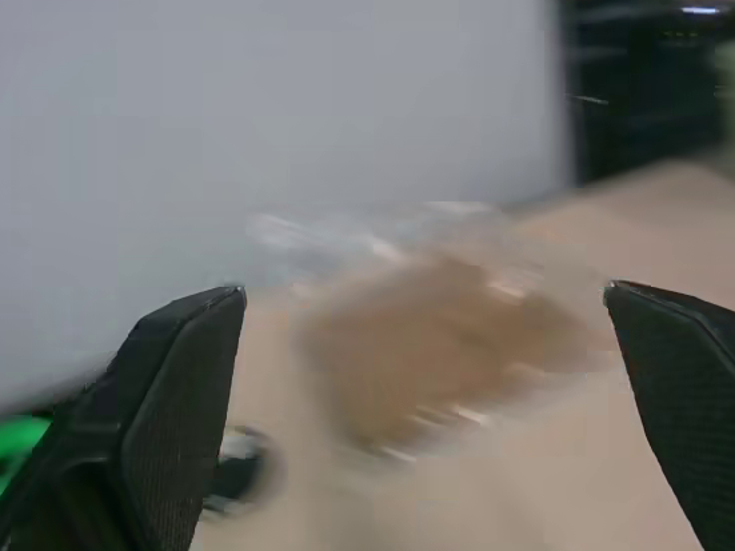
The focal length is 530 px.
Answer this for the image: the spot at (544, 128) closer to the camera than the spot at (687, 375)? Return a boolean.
false

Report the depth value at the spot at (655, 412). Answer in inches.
Along the camera's viewing axis, the spot at (655, 412) is 3.3 inches out.

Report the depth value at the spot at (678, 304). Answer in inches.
From the lens, the spot at (678, 304) is about 3.1 inches away.

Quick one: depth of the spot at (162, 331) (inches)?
The estimated depth of the spot at (162, 331) from the camera is 2.9 inches.

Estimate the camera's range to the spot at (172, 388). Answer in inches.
The spot at (172, 388) appears at a camera distance of 2.7 inches.

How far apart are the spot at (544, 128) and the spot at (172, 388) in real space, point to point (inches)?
Going straight from the spot at (544, 128) to the spot at (172, 388) covers 30.7 inches.

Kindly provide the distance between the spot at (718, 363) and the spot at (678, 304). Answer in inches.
The Euclidean distance from the spot at (718, 363) to the spot at (678, 304) measures 0.5 inches.

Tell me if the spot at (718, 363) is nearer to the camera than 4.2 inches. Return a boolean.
true

